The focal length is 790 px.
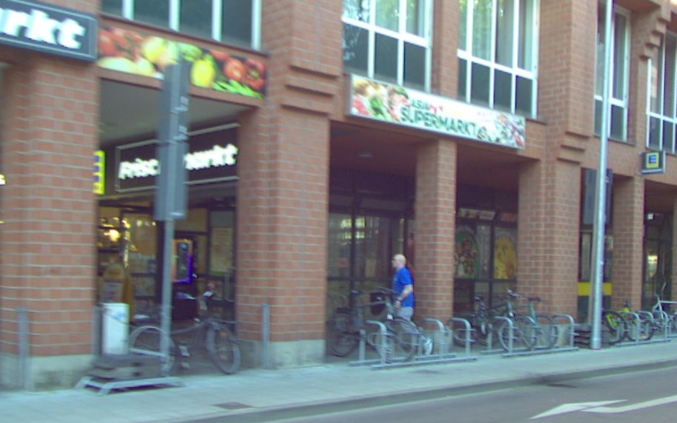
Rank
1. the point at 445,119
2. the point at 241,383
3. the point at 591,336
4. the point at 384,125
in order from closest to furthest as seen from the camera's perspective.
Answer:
the point at 241,383 < the point at 384,125 < the point at 445,119 < the point at 591,336

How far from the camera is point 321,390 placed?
30.9 feet

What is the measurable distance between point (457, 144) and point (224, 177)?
4.77 meters

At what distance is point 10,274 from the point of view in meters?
8.80

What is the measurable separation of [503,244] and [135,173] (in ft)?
40.1

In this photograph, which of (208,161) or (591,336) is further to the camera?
(591,336)

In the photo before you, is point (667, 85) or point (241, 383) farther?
point (667, 85)

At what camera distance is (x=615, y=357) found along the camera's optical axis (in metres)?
14.7

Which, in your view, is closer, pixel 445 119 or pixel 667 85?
pixel 445 119

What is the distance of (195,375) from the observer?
1015cm

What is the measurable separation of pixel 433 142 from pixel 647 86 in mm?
8031

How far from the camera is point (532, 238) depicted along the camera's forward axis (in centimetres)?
1689

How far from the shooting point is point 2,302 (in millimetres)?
8910

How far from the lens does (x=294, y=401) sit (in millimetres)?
8665

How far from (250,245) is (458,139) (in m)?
5.01

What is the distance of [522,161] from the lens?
1716cm

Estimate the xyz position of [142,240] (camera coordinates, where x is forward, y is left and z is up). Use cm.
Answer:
(1726, 435, -60)

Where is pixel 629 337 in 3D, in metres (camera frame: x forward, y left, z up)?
(18.41, -6.36, -2.73)

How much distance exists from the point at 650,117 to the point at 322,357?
41.9ft

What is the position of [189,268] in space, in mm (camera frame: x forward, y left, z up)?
(17924, 3425, -1252)

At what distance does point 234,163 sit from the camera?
12.0 m

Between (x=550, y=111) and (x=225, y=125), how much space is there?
301 inches

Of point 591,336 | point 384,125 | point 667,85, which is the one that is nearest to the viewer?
point 384,125
